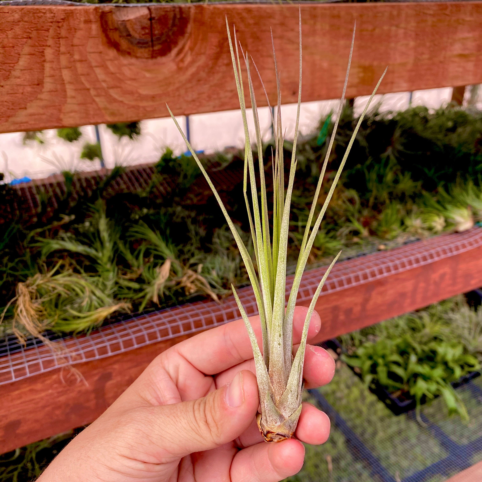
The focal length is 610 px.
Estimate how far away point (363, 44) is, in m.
0.368
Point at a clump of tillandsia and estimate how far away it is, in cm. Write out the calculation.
Location: (275, 257)
Edge pixels: (272, 37), (280, 439)
Apparent size = √((280 − 272)² + (439 − 37)²) = 402 px
Actual size ≈ 18.0 cm
Depth = focal length × actual size ÷ apparent size = 610 × 18.0 ÷ 402 = 27.3 cm
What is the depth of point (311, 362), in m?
0.318
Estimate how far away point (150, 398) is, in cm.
33.3
